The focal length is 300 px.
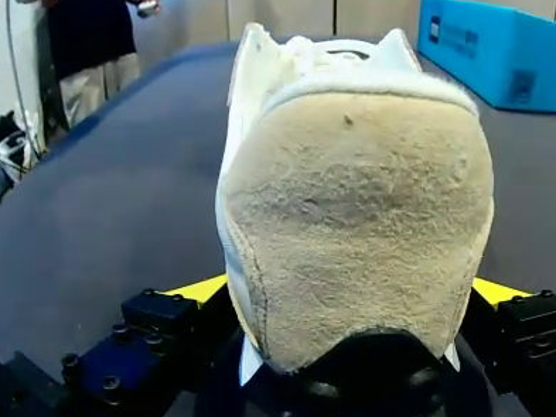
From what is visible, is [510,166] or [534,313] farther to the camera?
[510,166]

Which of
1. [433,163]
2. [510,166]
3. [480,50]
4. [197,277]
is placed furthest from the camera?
[480,50]

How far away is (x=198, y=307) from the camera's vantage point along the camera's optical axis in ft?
0.306

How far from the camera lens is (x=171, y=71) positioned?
577mm

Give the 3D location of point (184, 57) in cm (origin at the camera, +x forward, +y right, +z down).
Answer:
(69.6, -26.9, -38.4)

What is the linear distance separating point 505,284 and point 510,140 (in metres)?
0.198

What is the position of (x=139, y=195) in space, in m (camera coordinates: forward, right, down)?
(0.236, -0.120, -0.007)

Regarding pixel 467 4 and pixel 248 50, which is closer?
pixel 248 50

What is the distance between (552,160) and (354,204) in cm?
30.7

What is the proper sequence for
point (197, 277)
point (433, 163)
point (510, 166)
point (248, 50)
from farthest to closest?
point (510, 166)
point (197, 277)
point (248, 50)
point (433, 163)

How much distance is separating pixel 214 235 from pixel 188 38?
202.1 cm

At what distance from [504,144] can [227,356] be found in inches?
12.00

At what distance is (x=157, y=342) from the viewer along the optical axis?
73mm

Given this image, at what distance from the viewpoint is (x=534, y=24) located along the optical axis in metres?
0.208

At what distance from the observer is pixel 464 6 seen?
317mm

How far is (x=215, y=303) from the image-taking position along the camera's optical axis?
4.09 inches

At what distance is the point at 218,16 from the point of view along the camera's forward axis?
1.635 metres

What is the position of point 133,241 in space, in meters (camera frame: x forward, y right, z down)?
(0.196, -0.105, 0.025)

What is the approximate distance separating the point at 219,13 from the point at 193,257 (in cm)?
195.5

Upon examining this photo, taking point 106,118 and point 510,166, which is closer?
point 510,166

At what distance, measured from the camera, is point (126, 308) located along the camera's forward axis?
0.269ft

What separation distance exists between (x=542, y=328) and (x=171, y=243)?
0.197 m

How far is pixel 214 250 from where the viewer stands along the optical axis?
0.182 meters
